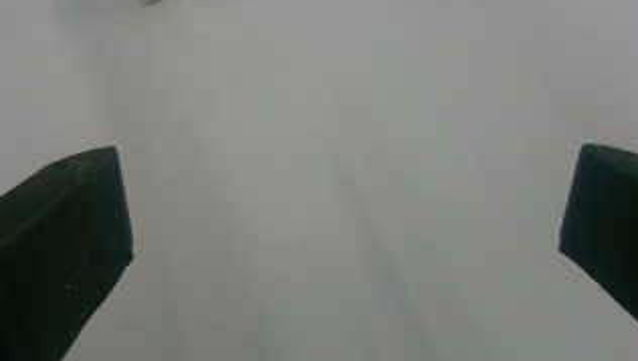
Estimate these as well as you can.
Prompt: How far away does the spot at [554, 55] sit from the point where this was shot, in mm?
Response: approximately 221 mm

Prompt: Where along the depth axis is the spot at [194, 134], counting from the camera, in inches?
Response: approximately 8.4 in

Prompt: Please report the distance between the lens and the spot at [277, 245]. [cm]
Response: approximately 19.7 cm

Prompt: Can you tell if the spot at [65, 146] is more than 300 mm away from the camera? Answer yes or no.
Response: no

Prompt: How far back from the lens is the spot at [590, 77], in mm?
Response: approximately 217 mm

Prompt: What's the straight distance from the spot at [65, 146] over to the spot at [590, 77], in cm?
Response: approximately 26.2 cm

